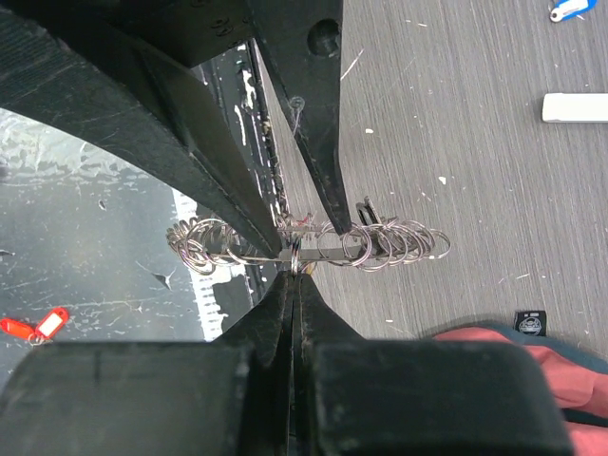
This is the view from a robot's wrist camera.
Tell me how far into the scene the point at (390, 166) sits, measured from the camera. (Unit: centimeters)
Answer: Approx. 45.0 centimeters.
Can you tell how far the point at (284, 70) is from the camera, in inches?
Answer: Approx. 3.4 inches.
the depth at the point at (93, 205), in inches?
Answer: Approx. 18.5 inches.
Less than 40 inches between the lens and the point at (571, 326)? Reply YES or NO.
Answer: YES.
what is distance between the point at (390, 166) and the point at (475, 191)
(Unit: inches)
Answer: Approx. 4.2 inches.
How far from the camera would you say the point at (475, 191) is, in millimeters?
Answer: Approx. 447 millimeters.
